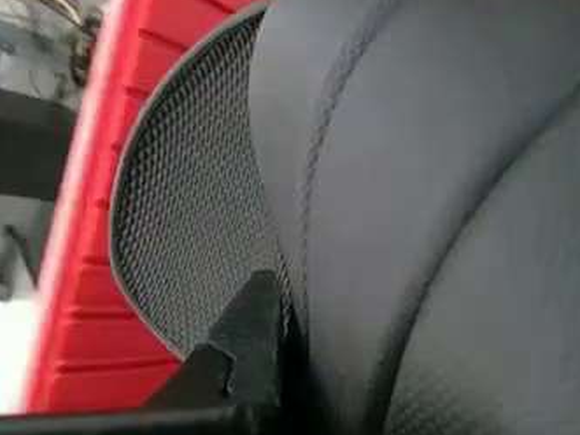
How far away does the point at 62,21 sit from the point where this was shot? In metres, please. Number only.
2.134
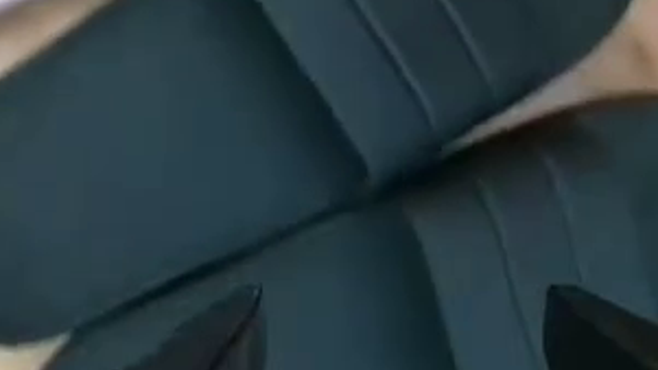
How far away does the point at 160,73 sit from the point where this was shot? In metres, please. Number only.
0.205
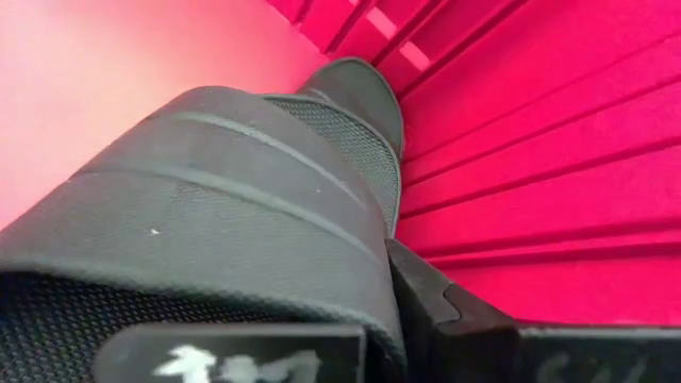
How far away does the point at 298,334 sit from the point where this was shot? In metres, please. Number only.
0.034
